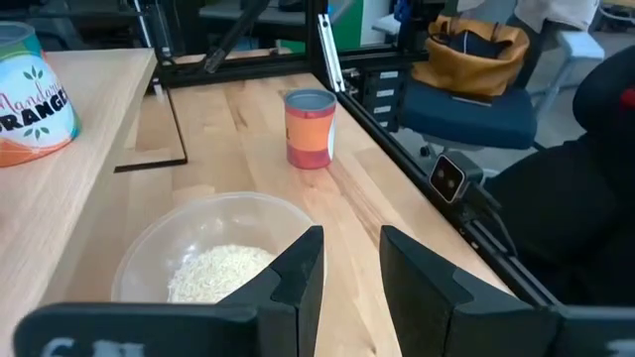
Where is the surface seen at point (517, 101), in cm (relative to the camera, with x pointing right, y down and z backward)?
(69.1, -28.0, -111.9)

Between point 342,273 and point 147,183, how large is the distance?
11.51 inches

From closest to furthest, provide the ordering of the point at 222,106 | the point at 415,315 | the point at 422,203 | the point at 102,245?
the point at 415,315 < the point at 102,245 < the point at 422,203 < the point at 222,106

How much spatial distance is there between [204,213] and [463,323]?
31.7 cm

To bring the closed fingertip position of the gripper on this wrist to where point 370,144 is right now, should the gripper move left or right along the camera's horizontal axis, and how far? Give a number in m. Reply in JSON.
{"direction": "right", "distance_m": 0.073}

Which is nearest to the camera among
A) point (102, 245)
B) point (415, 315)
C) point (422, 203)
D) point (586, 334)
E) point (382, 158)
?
point (586, 334)

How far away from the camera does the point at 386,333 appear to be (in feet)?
0.965

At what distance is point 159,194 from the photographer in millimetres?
421

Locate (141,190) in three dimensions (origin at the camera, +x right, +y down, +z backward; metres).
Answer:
(-0.238, 0.013, -0.425)

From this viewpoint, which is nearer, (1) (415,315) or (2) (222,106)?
(1) (415,315)

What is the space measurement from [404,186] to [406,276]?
0.382m

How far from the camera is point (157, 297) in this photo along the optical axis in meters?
0.282

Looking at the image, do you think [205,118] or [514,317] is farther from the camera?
[205,118]

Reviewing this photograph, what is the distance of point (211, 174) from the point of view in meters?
0.459

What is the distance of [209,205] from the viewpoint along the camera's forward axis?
0.336 metres

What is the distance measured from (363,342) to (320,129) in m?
0.264

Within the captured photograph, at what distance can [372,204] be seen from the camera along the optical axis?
0.419 meters

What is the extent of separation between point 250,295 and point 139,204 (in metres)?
0.406

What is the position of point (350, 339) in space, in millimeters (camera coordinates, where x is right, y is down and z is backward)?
(27, 143, -289)

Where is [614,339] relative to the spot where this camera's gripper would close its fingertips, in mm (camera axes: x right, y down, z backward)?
(23, -1, 74)

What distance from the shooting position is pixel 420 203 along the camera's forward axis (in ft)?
1.385

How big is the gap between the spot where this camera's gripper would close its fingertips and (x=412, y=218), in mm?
310

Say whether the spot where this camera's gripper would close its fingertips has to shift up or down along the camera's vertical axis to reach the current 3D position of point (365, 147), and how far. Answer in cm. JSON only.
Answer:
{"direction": "up", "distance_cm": 7.5}

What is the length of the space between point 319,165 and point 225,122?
0.213m

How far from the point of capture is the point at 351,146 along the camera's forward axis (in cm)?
52.8

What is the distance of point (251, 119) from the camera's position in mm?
584

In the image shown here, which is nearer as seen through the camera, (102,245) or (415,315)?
(415,315)
